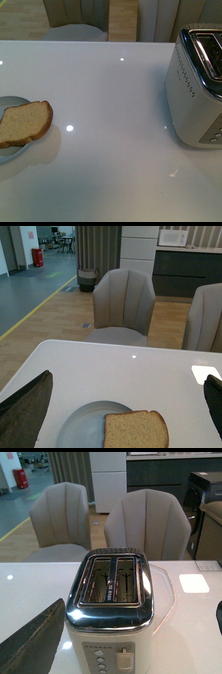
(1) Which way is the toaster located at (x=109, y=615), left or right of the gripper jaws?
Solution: Left
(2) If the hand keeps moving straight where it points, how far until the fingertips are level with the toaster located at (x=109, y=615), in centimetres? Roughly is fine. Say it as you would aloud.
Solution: Thirteen centimetres
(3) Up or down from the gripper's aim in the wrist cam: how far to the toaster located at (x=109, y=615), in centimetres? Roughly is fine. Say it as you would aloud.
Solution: Fourteen centimetres down
